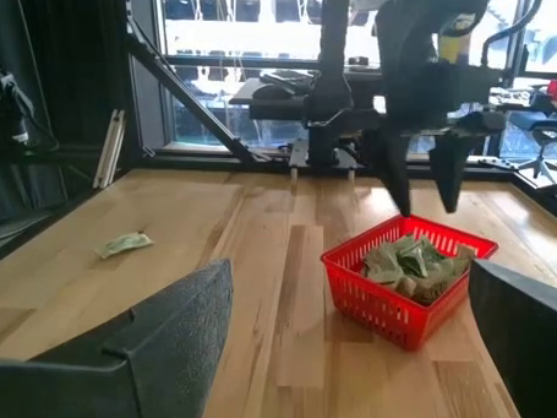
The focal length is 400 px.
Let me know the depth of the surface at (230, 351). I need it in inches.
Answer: approximately 13.1 in
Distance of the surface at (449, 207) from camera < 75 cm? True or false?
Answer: true
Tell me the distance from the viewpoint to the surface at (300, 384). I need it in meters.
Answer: approximately 0.299 m
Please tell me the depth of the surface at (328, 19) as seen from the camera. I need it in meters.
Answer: approximately 0.623 m
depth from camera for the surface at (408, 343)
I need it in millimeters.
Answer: approximately 320 mm
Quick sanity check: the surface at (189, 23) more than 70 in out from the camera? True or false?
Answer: true
